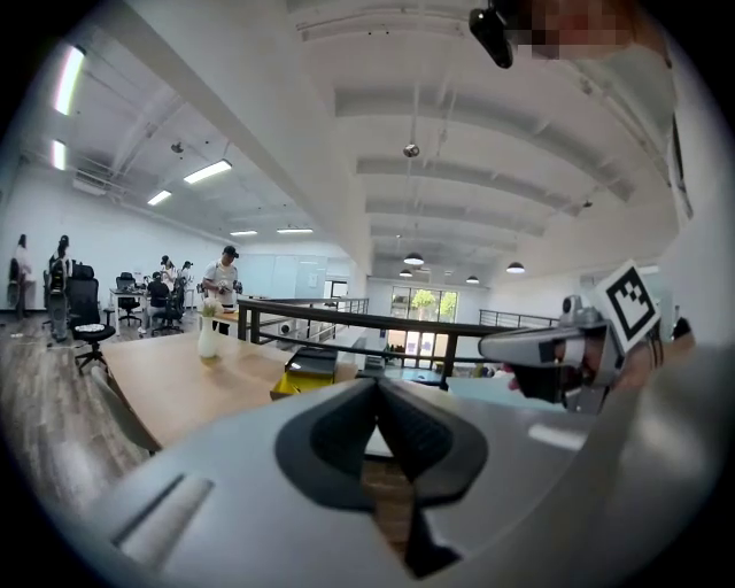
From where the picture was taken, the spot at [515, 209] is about 3.62 metres away.
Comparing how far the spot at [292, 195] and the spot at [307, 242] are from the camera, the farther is the spot at [307, 242].
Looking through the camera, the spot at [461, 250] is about 5.88 metres away.
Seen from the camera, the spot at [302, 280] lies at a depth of 5.51 metres.
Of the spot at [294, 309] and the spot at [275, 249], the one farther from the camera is the spot at [275, 249].
